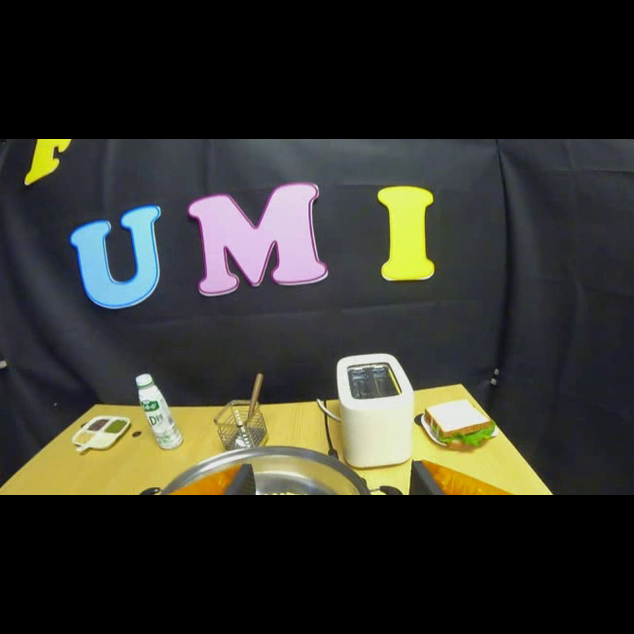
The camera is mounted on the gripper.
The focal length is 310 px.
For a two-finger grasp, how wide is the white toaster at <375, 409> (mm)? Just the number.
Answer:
122
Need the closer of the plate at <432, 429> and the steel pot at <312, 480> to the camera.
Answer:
steel pot
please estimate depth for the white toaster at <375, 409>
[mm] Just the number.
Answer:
491
